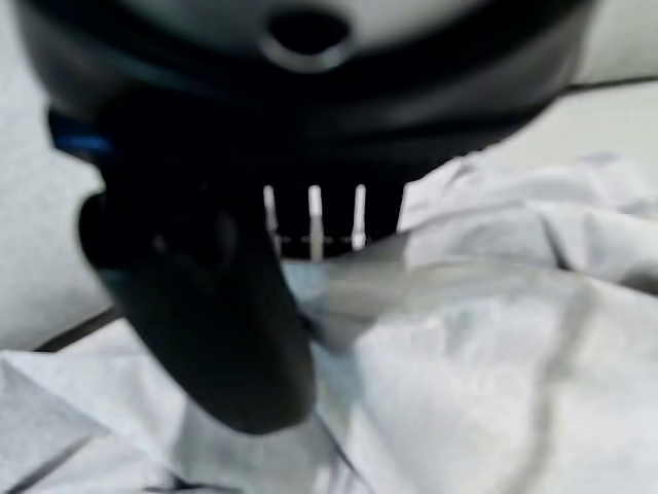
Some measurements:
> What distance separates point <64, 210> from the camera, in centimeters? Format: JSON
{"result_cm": 19.1}
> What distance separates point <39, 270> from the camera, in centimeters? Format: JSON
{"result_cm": 19.2}
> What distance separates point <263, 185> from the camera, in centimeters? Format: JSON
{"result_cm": 6.5}
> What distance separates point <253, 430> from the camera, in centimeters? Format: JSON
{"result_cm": 9.1}
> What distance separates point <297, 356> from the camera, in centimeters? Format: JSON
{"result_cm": 8.3}
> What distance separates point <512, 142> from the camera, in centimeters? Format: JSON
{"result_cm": 38.8}
